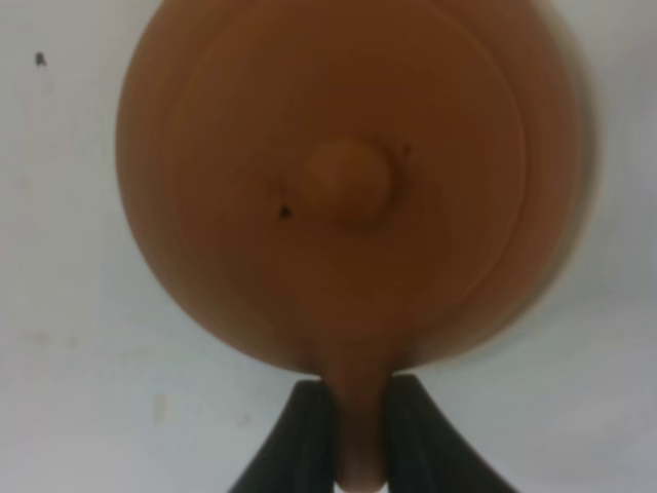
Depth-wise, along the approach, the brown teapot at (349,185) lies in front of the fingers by 3.9 cm.
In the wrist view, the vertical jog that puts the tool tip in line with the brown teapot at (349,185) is 3.3 cm up.
